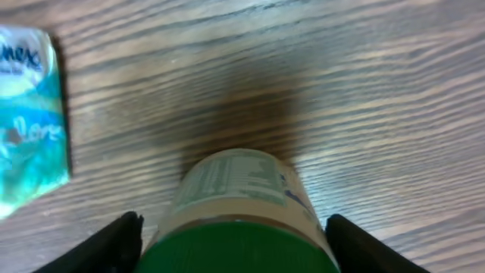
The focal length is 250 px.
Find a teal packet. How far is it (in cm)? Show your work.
Position in the image: (34, 166)
Endpoints: (34, 29), (34, 198)
Apparent span = 198 - 29 = 169 px
Real span ~ 7.4 cm
Distance from the camera = focal length * real span / apparent span = 250 * 7.4 / 169 = 10.9 cm
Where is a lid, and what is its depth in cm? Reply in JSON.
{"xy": [229, 246], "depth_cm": 6.0}
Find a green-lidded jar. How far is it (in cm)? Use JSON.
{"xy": [239, 226], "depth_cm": 6.4}
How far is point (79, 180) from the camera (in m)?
0.132
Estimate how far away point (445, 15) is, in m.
0.105
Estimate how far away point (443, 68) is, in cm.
11.1
